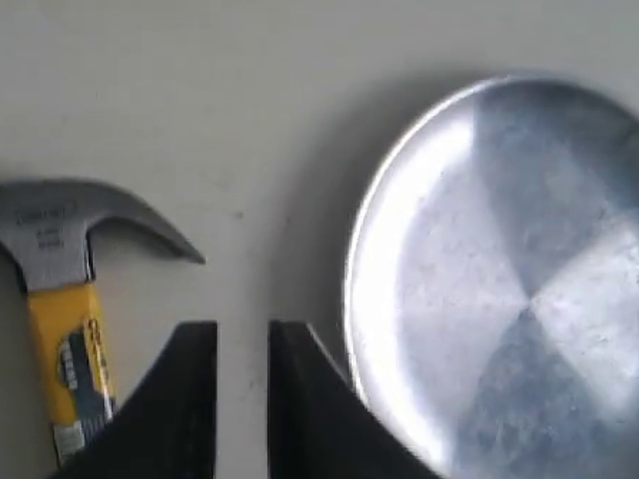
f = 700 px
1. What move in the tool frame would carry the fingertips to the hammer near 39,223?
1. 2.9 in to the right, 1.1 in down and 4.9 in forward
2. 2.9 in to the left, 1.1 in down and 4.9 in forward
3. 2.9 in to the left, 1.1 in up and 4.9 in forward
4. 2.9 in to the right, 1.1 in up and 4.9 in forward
2.
